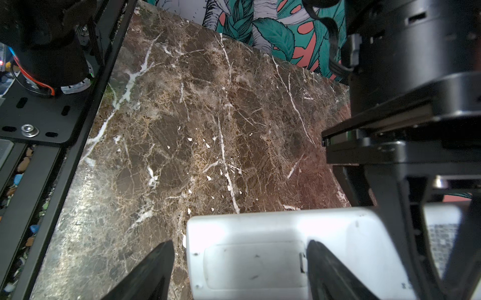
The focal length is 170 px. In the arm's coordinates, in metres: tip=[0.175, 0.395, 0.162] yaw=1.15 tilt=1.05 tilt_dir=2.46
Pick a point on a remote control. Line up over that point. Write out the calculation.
Remote control: pixel (247, 228)
Spot straight below the gripper: (231, 252)
Offset right in the picture ≈ 0.008 m
Offset up in the picture ≈ 0.012 m
Picture right, in the arm's axes = (cos(yaw), sin(yaw)) = (cos(1.15), sin(1.15)) = (0.408, 0.913)
Picture up, in the arm's axes = (-sin(yaw), cos(yaw)) = (-0.913, 0.408)
Move = offset right × picture right + offset up × picture up = 0.008 × (0.408, 0.913) + 0.012 × (-0.913, 0.408) = (-0.008, 0.012) m
New position = tip + move = (0.175, 0.395) + (-0.008, 0.012) = (0.167, 0.407) m
Length of the move = √((-0.008)² + 0.012²) = 0.014 m
Lined up before moving (within 0.02 m)? 0.014 < 0.02, so yes
